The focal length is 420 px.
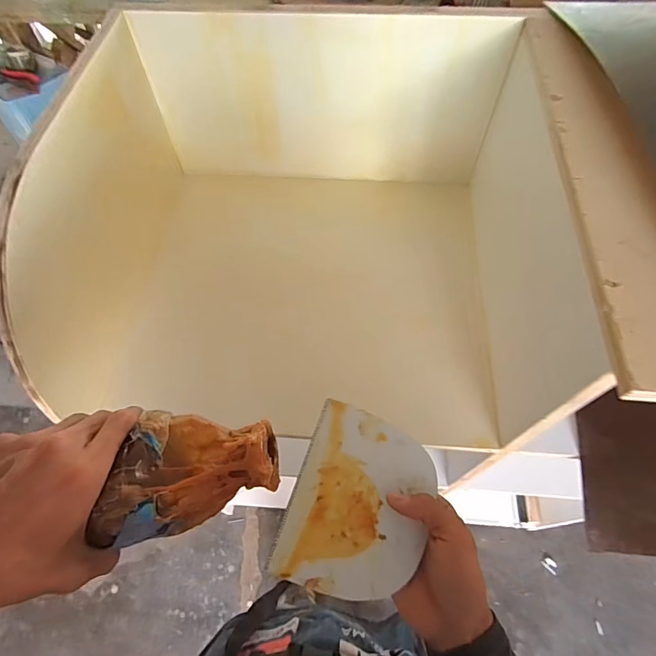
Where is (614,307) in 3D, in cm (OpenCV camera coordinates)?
(23.0, -1.6, 33.9)

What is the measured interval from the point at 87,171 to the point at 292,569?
20.62 inches

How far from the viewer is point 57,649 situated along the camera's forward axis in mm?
1125

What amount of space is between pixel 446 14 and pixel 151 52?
423mm

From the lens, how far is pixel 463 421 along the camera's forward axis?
60.2 cm

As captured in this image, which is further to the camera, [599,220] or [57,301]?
[57,301]

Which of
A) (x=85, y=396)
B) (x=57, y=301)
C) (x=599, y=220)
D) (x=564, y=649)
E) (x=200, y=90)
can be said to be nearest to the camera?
(x=599, y=220)

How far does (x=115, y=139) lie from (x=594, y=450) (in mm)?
767

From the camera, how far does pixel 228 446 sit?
11.21 inches

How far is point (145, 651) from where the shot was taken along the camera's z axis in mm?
1128

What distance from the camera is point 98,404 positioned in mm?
560

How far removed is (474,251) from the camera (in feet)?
2.324

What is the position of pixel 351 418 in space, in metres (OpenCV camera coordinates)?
(0.021, 0.080, 0.369)

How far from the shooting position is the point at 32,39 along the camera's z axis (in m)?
1.400

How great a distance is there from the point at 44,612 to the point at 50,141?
132.7cm

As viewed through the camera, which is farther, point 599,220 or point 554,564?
point 554,564

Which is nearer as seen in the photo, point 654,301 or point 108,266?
point 654,301

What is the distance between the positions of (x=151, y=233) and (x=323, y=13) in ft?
1.333

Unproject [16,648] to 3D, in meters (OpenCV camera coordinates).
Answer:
(-0.856, 0.883, 1.120)

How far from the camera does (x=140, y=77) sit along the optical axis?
636 mm

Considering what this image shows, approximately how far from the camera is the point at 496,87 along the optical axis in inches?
24.74

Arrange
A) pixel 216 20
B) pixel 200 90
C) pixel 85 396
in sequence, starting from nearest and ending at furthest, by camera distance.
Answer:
1. pixel 85 396
2. pixel 216 20
3. pixel 200 90

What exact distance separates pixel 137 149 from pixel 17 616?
1.346 metres
